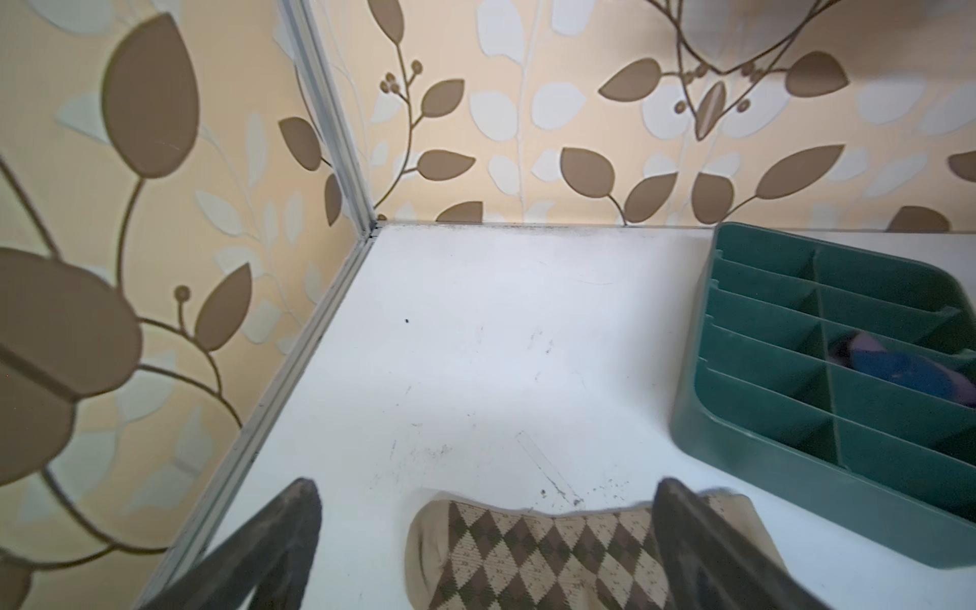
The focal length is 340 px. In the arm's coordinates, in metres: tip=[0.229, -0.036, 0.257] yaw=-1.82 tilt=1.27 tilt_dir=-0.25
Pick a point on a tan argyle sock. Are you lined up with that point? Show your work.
Tan argyle sock: at (486, 557)
Spot straight below the gripper: below the picture
Offset right in the picture ≈ -0.003 m
Offset up in the picture ≈ 0.036 m
Picture right, in the arm's axes = (cos(yaw), sin(yaw)) = (cos(-1.82), sin(-1.82)) = (-0.247, -0.969)
Picture up, in the arm's axes = (-sin(yaw), cos(yaw)) = (0.969, -0.247)
Move = offset right × picture right + offset up × picture up = -0.003 × (-0.247, -0.969) + 0.036 × (0.969, -0.247) = (0.036, -0.006) m
New position = tip + move = (0.229, -0.036) + (0.036, -0.006) = (0.265, -0.042) m
Length of the move = √(0.036² + (-0.006)²) = 0.036 m
Lined up (within 0.02 m)? 0.036 ≥ 0.02, so no
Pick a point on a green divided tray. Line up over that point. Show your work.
Green divided tray: at (859, 448)
Spot straight below the gripper: below the picture
Offset right in the picture ≈ 0.330 m
Offset up in the picture ≈ 0.097 m
Picture right, in the arm's axes = (cos(yaw), sin(yaw)) = (cos(-1.82), sin(-1.82)) = (-0.247, -0.969)
Picture up, in the arm's axes = (-sin(yaw), cos(yaw)) = (0.969, -0.247)
Move = offset right × picture right + offset up × picture up = 0.330 × (-0.247, -0.969) + 0.097 × (0.969, -0.247) = (0.012, -0.344) m
New position = tip + move = (0.229, -0.036) + (0.012, -0.344) = (0.241, -0.380) m
Length of the move = √(0.012² + (-0.344)²) = 0.344 m
Lined up before moving (within 0.02 m)? 0.344 ≥ 0.02, so no
